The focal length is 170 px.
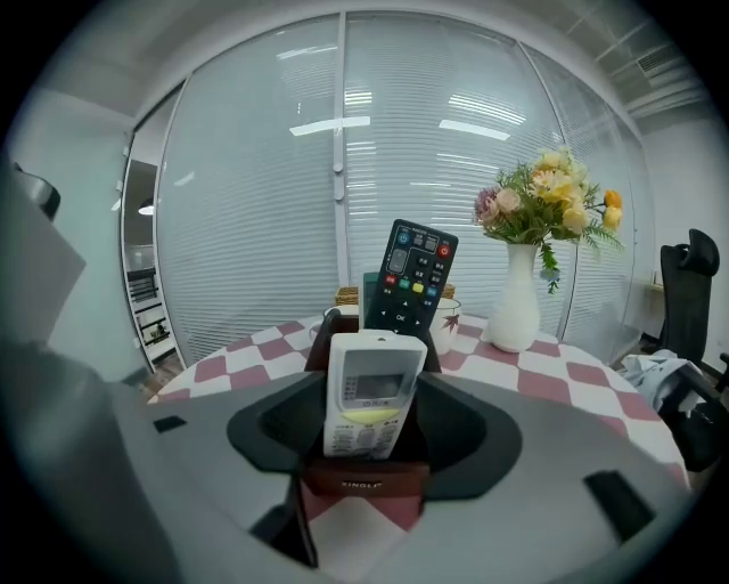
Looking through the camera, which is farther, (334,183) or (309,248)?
(309,248)

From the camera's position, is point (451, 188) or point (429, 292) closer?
point (429, 292)

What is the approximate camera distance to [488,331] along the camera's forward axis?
1.003ft

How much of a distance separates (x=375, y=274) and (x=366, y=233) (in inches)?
15.82

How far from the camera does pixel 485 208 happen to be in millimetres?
238

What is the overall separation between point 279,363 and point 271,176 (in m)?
0.618

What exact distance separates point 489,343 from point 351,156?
0.656 metres

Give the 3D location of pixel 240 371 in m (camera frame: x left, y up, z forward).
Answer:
(0.228, -0.146, 0.253)

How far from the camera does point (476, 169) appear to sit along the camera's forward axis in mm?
468

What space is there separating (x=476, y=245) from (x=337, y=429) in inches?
24.94

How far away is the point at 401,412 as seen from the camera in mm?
89

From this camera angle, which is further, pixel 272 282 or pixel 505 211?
pixel 272 282

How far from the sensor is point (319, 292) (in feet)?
1.955

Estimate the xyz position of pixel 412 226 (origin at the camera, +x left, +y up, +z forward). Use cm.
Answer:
(-3.2, 4.5, 11.5)

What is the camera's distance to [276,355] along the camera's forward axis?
314mm

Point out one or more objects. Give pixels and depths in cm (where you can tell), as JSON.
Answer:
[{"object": "black remote control", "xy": [412, 280], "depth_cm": 12.0}, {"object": "container", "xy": [362, 481]}, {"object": "white remote control", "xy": [373, 392], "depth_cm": 8.6}]

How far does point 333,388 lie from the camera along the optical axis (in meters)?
0.083

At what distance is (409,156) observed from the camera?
476mm
